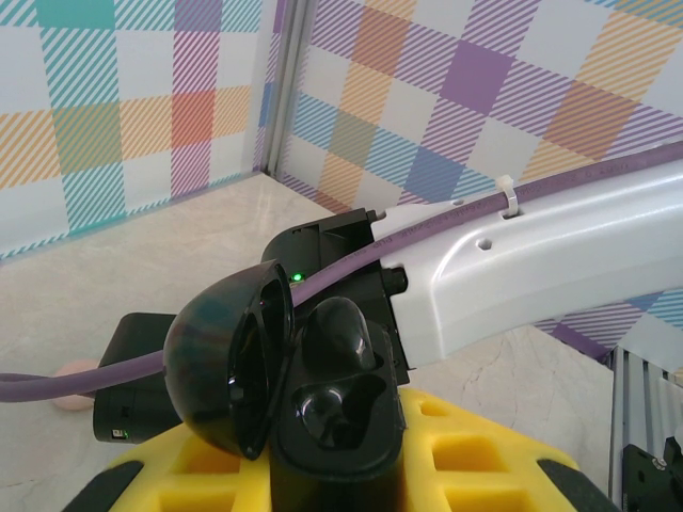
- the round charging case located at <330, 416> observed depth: 69 mm.
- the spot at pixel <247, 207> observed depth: 740 mm.
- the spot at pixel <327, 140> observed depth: 837 mm.
